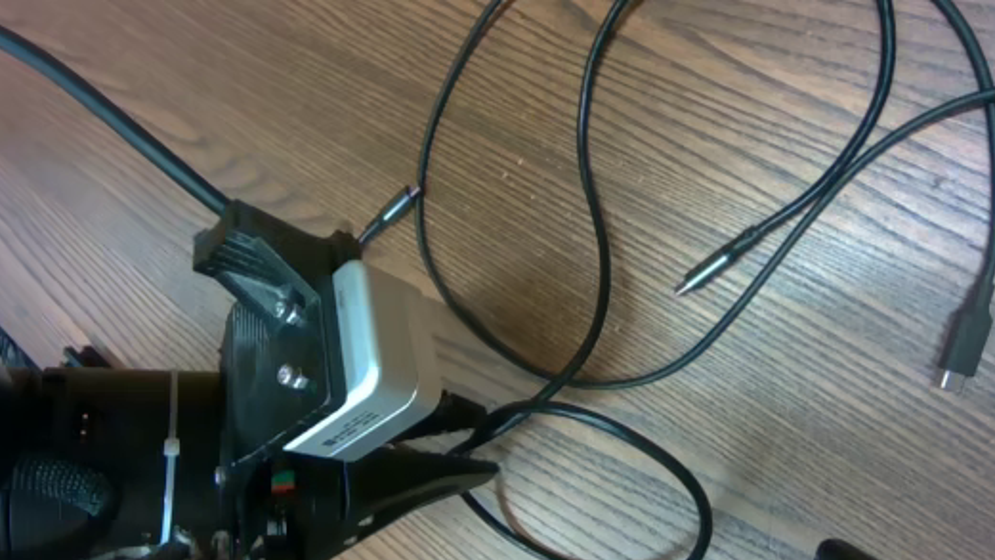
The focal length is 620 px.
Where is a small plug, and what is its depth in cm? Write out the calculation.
Location: (974, 322)
Endpoints: (950, 390), (984, 286)
Size in the image = sqrt((984 - 950)^2 + (390 - 286)^2) = 109 px
Actual size ≈ 4.1 cm
Depth = focal length * actual size / size in the image = 620 * 4.1 / 109 = 23.3 cm
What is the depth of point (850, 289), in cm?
25.1
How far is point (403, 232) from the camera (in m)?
0.352
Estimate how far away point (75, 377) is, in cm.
18.5
